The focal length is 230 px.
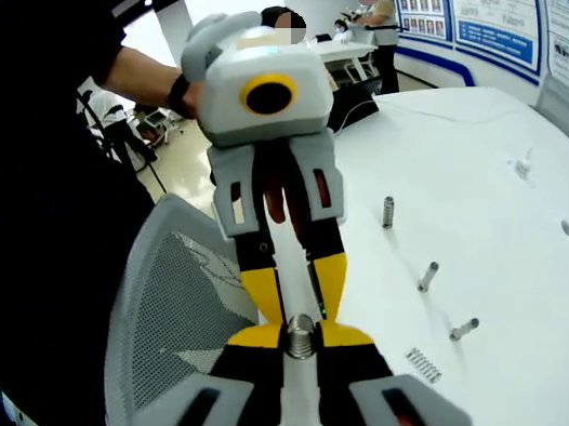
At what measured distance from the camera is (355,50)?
61.35 inches

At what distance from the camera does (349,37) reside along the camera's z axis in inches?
76.07

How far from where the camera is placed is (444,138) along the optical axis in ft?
1.420

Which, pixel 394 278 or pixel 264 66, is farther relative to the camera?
pixel 394 278

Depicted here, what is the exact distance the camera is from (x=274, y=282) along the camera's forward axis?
5.06 inches

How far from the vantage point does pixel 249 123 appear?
12.1 cm

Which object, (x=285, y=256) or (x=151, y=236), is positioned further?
(x=285, y=256)

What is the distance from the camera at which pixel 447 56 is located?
1.747m

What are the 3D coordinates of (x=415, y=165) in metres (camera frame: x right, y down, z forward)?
(0.263, -0.096, 0.397)

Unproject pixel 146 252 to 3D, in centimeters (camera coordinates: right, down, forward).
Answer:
(-17.0, 4.7, 24.0)

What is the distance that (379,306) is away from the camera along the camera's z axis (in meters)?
0.250

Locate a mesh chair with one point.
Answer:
(184, 316)

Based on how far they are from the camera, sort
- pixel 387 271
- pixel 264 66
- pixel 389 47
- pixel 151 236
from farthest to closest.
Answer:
pixel 389 47 > pixel 387 271 > pixel 151 236 > pixel 264 66

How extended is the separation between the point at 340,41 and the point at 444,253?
9.597ft

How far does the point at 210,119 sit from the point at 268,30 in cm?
6.0

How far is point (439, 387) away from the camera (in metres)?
0.153

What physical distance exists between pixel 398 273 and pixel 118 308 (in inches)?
13.67

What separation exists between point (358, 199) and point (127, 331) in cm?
39.3
